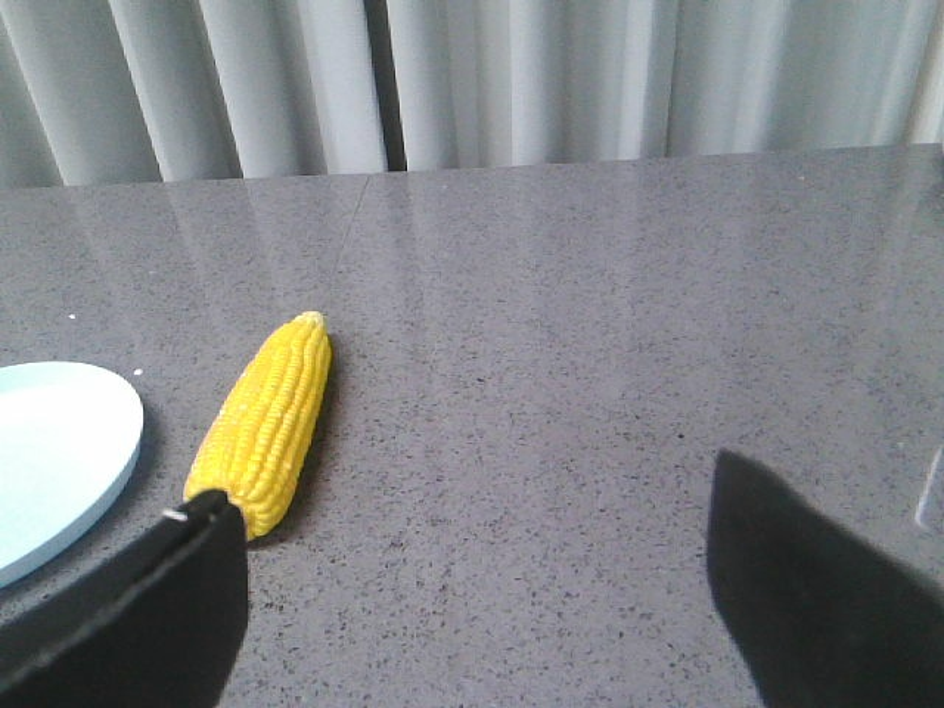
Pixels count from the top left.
Input: Taking the bright yellow corn cob at [254, 449] as the reference point, is the round shallow pale blue-white plate at [70, 416] to the right or to the left in the picture? Format: JSON
Output: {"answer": "left"}
Input: If the gripper moves 15 cm forward, will its fingertips undershoot the round shallow pale blue-white plate at [70, 416]? Format: JSON
Output: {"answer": true}
